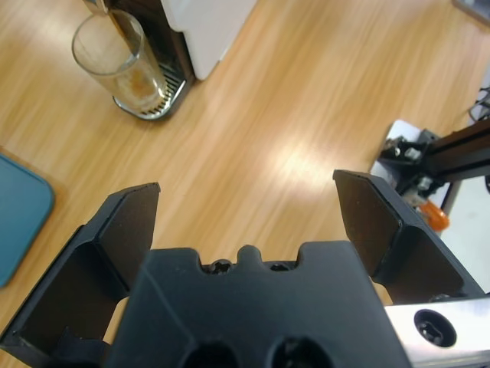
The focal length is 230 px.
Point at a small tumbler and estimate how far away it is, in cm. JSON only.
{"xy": [111, 49], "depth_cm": 27.0}
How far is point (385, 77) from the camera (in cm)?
34.8
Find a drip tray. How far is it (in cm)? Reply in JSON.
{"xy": [176, 82], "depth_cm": 30.5}
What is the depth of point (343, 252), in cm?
5.7
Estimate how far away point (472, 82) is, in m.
0.355
